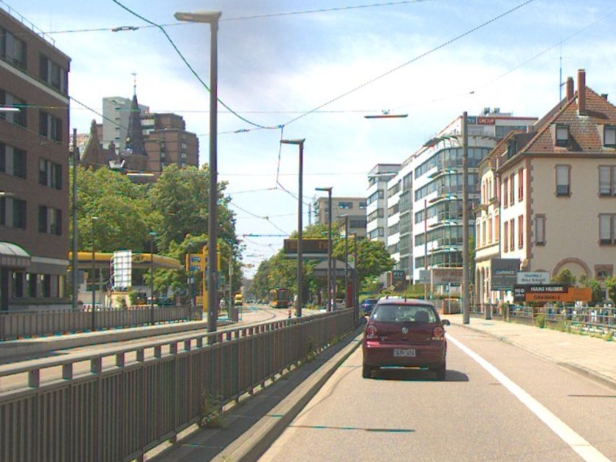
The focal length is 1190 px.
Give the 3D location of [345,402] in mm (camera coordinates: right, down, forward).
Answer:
(567, 2473, 17988)

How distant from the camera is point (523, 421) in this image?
1532 centimetres

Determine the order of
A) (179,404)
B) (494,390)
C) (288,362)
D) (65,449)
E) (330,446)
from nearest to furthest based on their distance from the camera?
(65,449) → (179,404) → (330,446) → (494,390) → (288,362)

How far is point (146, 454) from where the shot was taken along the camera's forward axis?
1002 centimetres

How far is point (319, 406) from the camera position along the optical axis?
17357 mm

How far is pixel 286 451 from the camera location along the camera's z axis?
1236 cm

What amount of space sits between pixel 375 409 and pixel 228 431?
14.7 ft

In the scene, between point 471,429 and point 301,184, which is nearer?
point 471,429

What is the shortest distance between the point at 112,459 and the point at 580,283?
220 feet

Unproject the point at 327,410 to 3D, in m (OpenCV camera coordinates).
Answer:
(0.28, 2.40, 16.75)

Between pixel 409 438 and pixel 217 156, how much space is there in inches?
159

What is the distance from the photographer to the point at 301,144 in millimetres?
26742

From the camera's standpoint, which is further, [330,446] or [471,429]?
[471,429]

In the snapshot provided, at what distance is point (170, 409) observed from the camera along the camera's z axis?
11162mm

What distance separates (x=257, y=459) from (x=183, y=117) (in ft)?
122

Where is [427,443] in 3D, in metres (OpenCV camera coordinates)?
(1.30, 2.21, 12.91)

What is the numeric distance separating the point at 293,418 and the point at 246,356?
1422 mm

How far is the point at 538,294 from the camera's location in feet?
234

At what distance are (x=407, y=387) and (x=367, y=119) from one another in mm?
26176

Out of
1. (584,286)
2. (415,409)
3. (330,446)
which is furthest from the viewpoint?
(584,286)

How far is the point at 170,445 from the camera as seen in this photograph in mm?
11332

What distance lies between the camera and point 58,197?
8222 cm
